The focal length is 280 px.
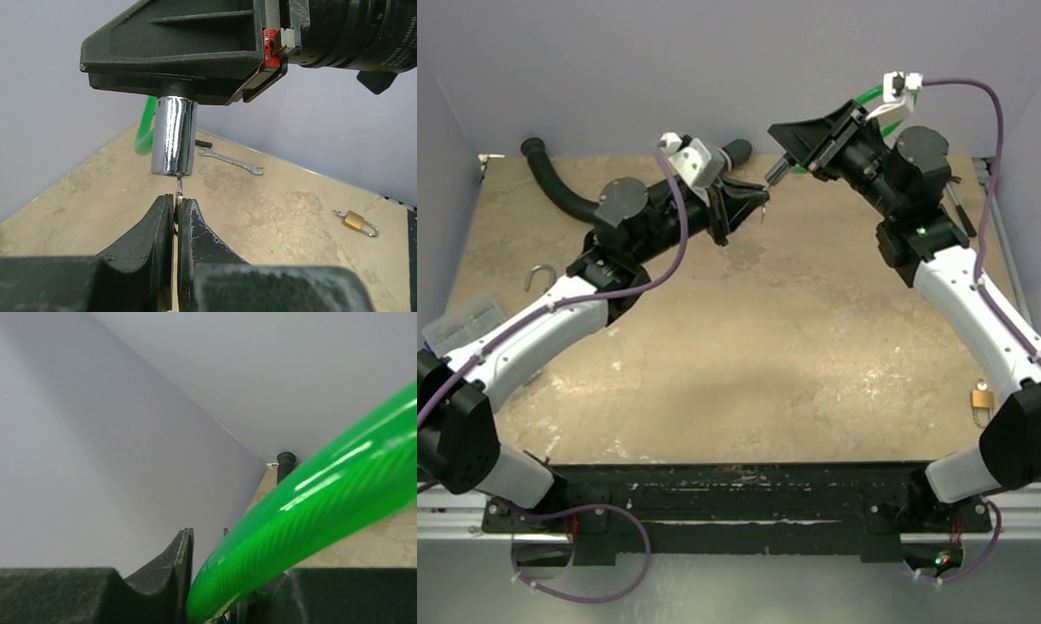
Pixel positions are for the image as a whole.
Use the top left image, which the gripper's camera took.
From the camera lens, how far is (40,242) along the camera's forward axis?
0.495 m

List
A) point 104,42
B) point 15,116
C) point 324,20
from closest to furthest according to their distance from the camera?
point 104,42 < point 324,20 < point 15,116

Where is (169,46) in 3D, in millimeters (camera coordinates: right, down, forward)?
(-19, -53, 136)

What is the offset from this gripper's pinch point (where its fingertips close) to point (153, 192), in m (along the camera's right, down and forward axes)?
(-0.106, 0.056, 0.465)

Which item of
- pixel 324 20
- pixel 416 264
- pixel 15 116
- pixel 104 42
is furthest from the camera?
pixel 416 264

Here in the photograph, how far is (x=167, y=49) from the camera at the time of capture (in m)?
0.135

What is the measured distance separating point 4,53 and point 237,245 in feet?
1.702

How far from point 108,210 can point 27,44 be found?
0.336 meters

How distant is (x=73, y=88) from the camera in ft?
1.878

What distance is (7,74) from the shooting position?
0.442 meters

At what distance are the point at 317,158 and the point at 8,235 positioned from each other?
709 millimetres

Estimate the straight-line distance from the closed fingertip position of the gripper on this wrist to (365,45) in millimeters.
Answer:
143

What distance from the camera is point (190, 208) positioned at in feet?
0.387

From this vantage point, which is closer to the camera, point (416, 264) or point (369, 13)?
point (369, 13)

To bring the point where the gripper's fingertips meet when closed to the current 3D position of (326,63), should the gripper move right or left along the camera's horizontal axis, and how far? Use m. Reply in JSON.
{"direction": "right", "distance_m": 0.090}

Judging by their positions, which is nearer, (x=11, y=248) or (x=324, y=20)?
(x=324, y=20)

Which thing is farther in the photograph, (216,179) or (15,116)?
(216,179)

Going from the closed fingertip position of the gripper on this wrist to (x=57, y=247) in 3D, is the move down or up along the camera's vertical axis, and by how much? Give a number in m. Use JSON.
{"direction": "down", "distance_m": 0.141}

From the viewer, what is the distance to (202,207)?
59.2 cm

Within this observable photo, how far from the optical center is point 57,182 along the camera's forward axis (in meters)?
0.610

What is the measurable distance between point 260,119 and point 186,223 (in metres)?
0.679

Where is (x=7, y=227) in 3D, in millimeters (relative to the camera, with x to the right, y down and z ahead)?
(-385, 138, 513)

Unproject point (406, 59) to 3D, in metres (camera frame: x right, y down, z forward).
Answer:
(0.125, -0.061, 0.183)

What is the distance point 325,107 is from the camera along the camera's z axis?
0.655 meters

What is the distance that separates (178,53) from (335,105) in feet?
1.936

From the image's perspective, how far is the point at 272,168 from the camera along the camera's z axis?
70.9cm

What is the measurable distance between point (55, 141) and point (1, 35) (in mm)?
224
